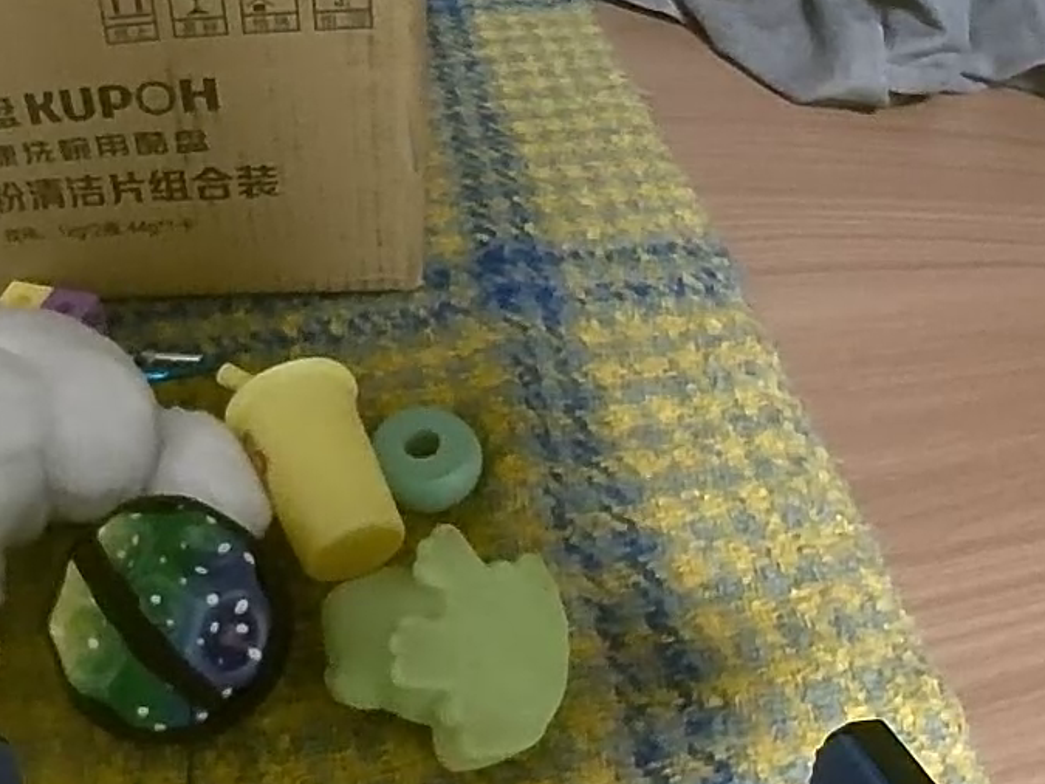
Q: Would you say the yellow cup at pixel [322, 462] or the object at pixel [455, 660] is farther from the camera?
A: yellow cup
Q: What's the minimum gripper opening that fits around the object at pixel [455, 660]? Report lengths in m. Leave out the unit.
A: 0.060
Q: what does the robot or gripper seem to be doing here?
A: It looks to be hovering over a group of small objects with nothing visibly held, maybe about to pick one up.
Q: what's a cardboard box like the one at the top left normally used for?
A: Packing, shipping and storing goods.
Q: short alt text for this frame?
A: Assorted small items on a checked cloth
